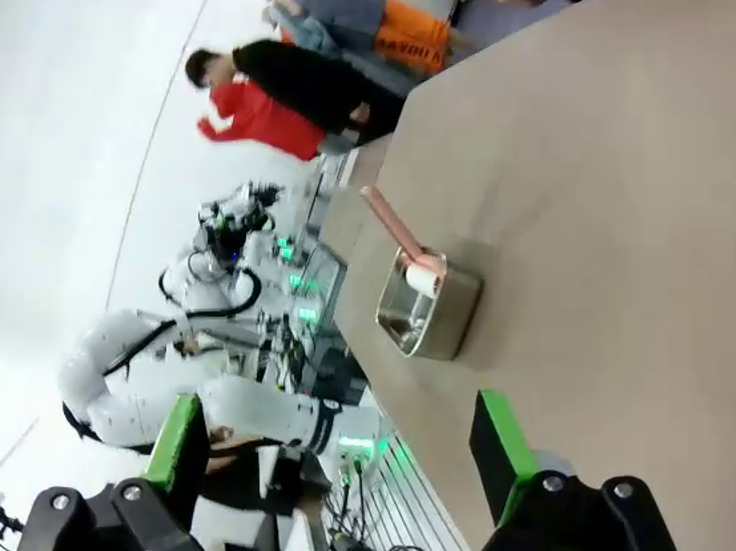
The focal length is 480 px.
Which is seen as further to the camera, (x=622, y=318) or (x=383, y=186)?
(x=383, y=186)

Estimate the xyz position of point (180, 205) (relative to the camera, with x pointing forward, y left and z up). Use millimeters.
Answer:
(3990, 1636, 613)

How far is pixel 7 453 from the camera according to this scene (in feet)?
8.89

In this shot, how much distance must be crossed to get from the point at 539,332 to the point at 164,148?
4.13 meters

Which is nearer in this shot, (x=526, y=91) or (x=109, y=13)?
(x=526, y=91)

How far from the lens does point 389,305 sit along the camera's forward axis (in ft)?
2.28

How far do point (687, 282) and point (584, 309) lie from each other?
0.10 meters

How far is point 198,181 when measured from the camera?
402.7 cm

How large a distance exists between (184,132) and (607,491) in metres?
4.39

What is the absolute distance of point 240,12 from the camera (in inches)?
155.91

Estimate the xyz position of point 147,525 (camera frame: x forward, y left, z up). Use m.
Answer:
(0.078, 0.042, -0.048)

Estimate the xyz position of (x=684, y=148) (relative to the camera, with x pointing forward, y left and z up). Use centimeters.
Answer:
(30.2, -24.0, 9.5)

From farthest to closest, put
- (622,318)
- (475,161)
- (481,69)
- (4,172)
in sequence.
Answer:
(4,172) → (481,69) → (475,161) → (622,318)

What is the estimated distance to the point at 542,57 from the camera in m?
0.55

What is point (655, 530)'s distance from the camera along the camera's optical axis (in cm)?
7.7

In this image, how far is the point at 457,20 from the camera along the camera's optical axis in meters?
3.78

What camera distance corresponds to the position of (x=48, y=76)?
3.40 metres

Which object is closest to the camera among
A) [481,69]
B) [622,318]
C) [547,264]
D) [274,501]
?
[622,318]

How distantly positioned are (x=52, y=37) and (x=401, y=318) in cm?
451.5

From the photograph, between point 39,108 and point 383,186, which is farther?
point 39,108

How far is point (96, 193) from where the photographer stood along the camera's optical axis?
367.2 cm

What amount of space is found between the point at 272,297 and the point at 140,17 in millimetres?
3269

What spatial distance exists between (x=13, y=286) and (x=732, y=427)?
4.68 meters
